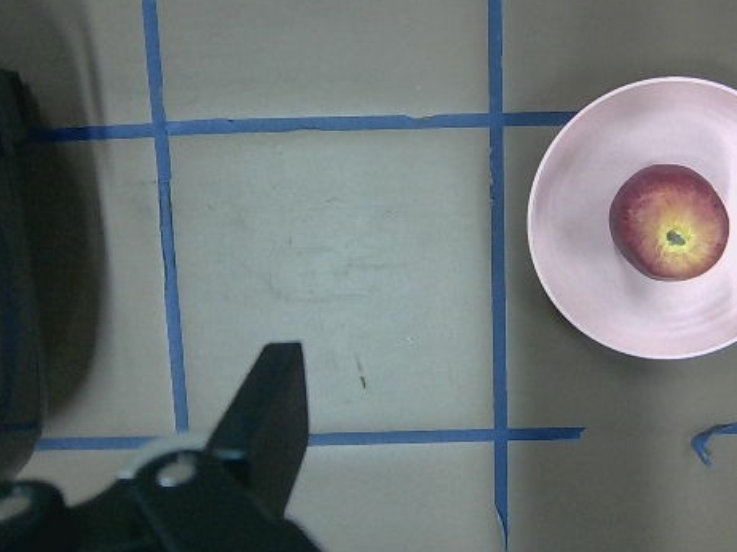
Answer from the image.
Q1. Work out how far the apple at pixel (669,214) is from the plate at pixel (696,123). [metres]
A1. Around 0.088 metres.

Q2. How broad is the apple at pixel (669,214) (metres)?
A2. Around 0.074 metres.

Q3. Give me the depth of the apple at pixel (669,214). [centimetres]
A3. Around 46.4 centimetres.

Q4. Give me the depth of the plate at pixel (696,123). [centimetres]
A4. Around 51.9 centimetres.

